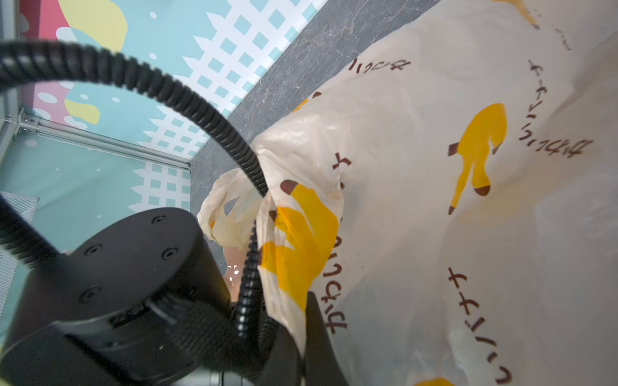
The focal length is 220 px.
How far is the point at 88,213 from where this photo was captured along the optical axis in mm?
588

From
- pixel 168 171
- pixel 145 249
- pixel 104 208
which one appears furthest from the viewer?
pixel 168 171

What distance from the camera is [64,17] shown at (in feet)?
1.358

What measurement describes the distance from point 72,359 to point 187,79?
0.627 meters

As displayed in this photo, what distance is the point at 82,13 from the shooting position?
1.359ft

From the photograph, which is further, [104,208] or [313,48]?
[104,208]

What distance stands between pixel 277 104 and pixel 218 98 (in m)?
0.249

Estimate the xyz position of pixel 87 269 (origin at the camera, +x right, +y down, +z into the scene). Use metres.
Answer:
(-0.091, 0.034, 0.091)

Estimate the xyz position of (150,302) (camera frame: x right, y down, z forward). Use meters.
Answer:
(-0.055, 0.040, 0.078)

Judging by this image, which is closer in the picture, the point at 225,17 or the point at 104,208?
the point at 225,17

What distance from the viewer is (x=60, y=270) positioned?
0.092 metres

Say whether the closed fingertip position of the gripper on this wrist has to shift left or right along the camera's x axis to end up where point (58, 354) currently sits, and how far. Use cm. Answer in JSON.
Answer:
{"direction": "left", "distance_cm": 8.1}

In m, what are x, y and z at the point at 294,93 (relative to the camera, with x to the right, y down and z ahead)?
(-0.019, -0.180, 0.455)

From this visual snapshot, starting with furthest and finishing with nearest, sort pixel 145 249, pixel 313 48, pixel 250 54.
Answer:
pixel 250 54, pixel 313 48, pixel 145 249

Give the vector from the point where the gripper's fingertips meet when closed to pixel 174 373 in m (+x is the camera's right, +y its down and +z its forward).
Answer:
(-0.059, 0.031, 0.006)

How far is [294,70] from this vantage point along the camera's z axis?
0.472 meters

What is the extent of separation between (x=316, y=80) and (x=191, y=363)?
423mm

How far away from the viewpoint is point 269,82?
0.529 metres

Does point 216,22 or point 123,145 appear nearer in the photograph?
point 216,22

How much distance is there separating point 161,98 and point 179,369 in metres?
0.111

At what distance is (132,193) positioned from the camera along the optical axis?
68.2 centimetres

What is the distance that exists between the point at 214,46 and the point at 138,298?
1.886 ft

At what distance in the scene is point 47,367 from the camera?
72mm

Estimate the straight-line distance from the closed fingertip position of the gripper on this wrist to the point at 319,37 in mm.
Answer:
474

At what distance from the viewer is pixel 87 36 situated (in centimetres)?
44.6

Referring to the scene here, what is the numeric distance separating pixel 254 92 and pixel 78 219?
1.836 feet

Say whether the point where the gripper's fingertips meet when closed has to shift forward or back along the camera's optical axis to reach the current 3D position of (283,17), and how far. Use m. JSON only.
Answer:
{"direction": "forward", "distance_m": 0.393}
